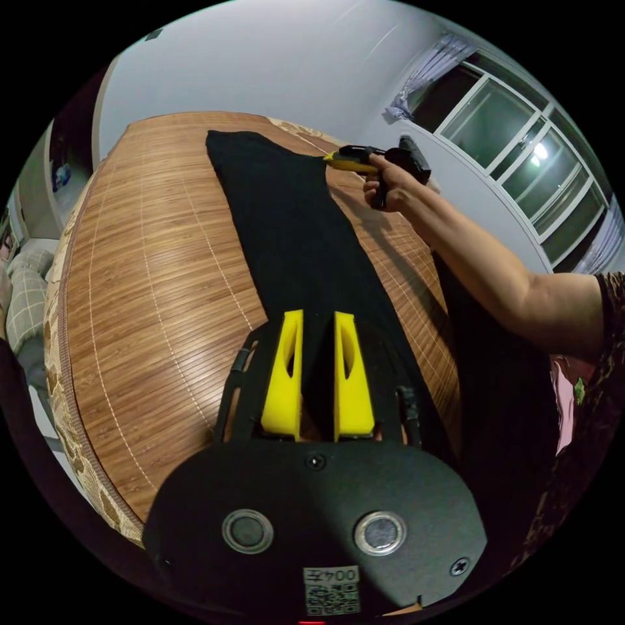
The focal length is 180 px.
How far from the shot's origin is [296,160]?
16.86 inches

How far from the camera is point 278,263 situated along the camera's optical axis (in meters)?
0.24

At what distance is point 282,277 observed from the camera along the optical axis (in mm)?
234

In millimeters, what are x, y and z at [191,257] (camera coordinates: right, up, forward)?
(-154, 76, 191)

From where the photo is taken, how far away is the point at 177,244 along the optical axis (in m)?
0.19

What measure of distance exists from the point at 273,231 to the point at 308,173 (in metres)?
0.30

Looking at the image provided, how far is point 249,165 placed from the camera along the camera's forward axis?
0.33 meters

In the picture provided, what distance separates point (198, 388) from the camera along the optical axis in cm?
13.8

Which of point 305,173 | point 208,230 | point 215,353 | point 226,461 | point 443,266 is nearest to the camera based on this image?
point 226,461

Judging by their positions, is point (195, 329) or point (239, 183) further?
point (239, 183)

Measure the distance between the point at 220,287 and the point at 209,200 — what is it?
19.1 cm

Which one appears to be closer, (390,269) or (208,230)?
(208,230)

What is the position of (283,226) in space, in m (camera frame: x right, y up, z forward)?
(-0.052, 0.152, 0.278)

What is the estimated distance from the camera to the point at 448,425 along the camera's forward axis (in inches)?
10.08

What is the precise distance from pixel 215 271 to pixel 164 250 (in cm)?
8.0

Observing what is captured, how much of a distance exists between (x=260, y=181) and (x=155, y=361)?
376 millimetres

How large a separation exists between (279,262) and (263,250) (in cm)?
2.9

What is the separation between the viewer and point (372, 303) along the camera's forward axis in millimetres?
287

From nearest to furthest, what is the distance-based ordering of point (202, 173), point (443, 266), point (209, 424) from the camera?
point (209, 424) < point (202, 173) < point (443, 266)

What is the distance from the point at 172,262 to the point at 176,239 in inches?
1.60

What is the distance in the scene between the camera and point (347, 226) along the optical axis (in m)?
0.37

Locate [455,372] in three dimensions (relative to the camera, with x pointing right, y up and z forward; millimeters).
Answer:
(315, -119, 332)

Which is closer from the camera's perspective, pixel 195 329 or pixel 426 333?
pixel 195 329
